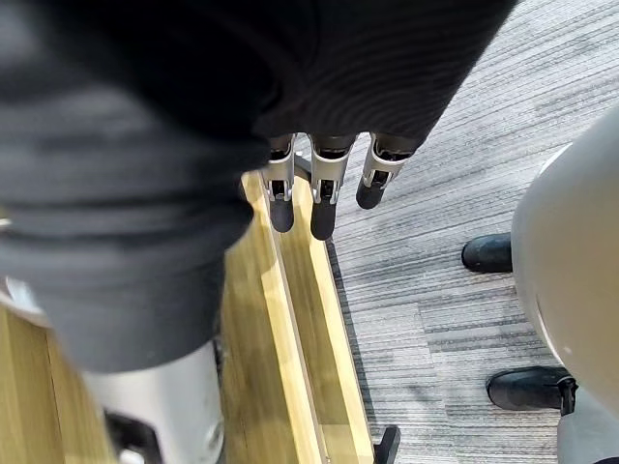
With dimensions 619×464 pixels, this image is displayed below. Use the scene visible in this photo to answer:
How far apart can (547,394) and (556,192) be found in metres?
0.454

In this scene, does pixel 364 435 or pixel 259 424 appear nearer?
pixel 259 424

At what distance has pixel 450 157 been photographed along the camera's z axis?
530 millimetres

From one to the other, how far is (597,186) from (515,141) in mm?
452

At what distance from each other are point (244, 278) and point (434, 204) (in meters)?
0.378

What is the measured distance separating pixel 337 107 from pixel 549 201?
161 mm

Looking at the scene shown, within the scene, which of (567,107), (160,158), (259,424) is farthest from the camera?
(567,107)

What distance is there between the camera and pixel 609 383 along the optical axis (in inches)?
5.51

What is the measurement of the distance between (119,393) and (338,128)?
0.077 metres

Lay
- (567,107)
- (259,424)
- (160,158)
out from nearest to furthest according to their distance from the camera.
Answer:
(160,158) < (259,424) < (567,107)

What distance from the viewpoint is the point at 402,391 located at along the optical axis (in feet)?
1.872

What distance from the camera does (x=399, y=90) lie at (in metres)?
0.064

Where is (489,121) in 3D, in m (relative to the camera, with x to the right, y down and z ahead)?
(0.328, -0.215, 0.505)

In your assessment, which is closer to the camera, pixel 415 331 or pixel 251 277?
pixel 251 277

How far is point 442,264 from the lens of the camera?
53.6 cm

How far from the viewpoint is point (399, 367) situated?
572 mm

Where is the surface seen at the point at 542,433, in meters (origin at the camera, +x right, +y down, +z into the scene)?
(0.394, 0.308, 0.468)

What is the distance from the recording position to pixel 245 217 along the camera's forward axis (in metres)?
0.060

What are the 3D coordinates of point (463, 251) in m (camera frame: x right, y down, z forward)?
(0.287, 0.012, 0.515)

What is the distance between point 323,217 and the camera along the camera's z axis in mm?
165

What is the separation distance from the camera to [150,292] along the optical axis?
0.052 m

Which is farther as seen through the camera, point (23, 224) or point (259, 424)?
point (259, 424)

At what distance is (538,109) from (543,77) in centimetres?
5.4
